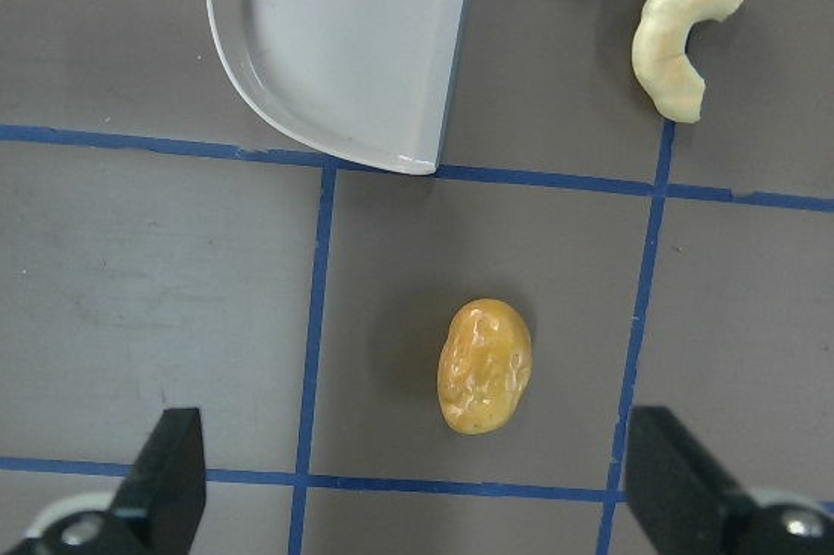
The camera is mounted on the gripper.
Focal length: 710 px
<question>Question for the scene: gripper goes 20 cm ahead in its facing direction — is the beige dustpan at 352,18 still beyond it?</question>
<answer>yep</answer>
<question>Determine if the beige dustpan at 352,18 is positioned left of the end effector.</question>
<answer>yep</answer>
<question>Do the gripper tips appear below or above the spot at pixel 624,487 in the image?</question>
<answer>above</answer>
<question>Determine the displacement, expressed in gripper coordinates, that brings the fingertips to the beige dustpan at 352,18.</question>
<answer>2.7 cm to the left / 12.9 cm up / 34.7 cm forward</answer>
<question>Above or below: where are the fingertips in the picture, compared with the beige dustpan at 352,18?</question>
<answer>below</answer>
